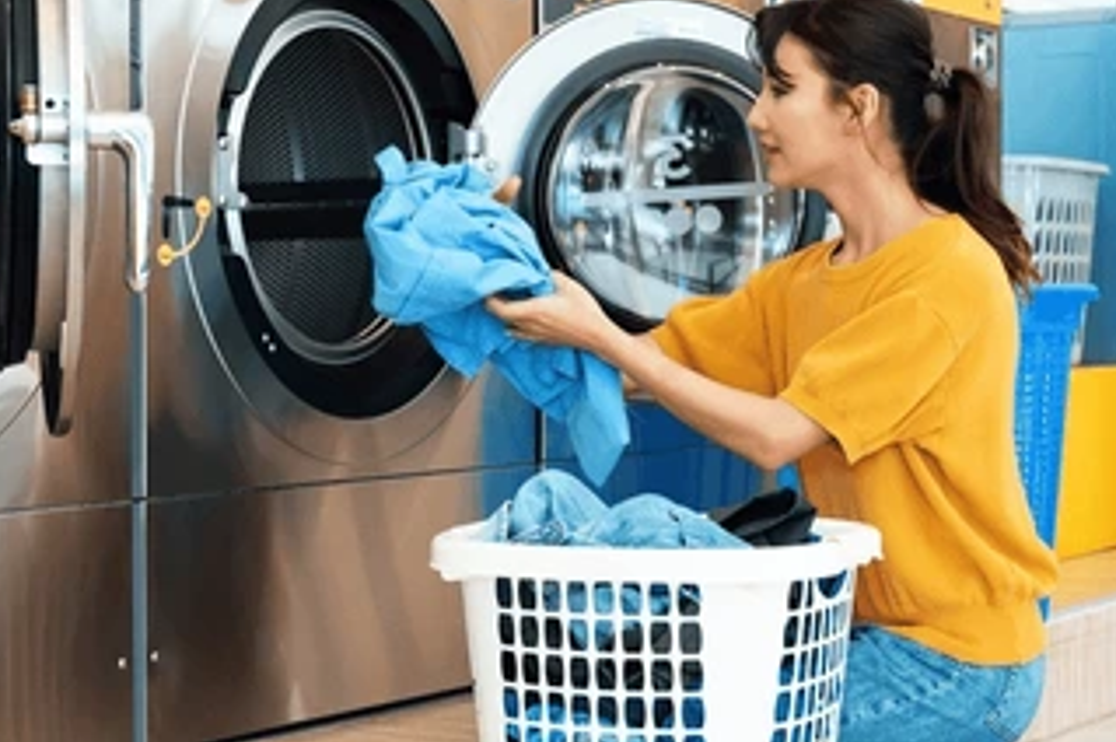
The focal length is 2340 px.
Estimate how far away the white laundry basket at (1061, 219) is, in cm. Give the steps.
Edge pixels: (1055, 157), (1055, 284)
Actual size ≈ 26.2 cm
Size in the image = 284 - 157 = 127 px
Depth = focal length * actual size / size in the image = 2340 * 26.2 / 127 = 482.7 cm
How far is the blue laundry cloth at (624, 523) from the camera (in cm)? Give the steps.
Edge pixels: (489, 530), (744, 542)
Actual size ≈ 26.0 cm
Size in the image = sqrt((744 - 489)^2 + (542 - 530)^2) = 255 px
Depth = focal length * actual size / size in the image = 2340 * 26.0 / 255 = 238.6 cm
